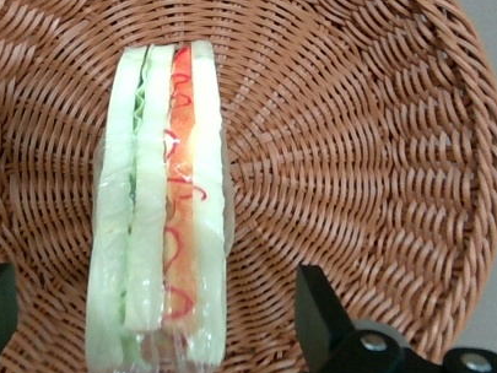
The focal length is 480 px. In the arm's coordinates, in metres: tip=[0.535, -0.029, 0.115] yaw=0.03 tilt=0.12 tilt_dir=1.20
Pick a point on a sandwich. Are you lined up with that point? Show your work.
Sandwich: pixel (161, 214)
Where the gripper would land: (159, 272)
Error right in the image ≈ 0.001 m
Error up in the image ≈ 0.017 m
Image right, in the arm's axes = (cos(yaw), sin(yaw)) = (cos(0.03), sin(0.03)) = (1.000, 0.030)
Image up, in the arm's axes = (-sin(yaw), cos(yaw)) = (-0.030, 1.000)
Move = error right · image right + error up · image up = 0.001 · (1.000, 0.030) + 0.017 · (-0.030, 1.000) = (0.000, 0.017) m
Target = tip + move = (0.535, -0.029) + (0.000, 0.017) = (0.535, -0.012) m
Distance to move = √(0.000² + 0.017²) = 0.017 m
Lined up (within 0.02 m)? 0.017 < 0.02, so yes
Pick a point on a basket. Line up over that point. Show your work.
Basket: pixel (376, 126)
Where the gripper would land: (159, 272)
Error right in the image ≈ 0.118 m
Error up in the image ≈ 0.041 m
Image right, in the arm's axes = (cos(yaw), sin(yaw)) = (cos(0.03), sin(0.03)) = (1.000, 0.030)
Image up, in the arm's axes = (-sin(yaw), cos(yaw)) = (-0.030, 1.000)
Move = error right · image right + error up · image up = 0.118 · (1.000, 0.030) + 0.041 · (-0.030, 1.000) = (0.117, 0.045) m
Target = tip + move = (0.535, -0.029) + (0.117, 0.045) = (0.652, 0.016) m
Distance to move = √(0.117² + 0.045²) = 0.125 m
Lined up to begin with (within 0.02 m)? 0.125 ≥ 0.02, so no
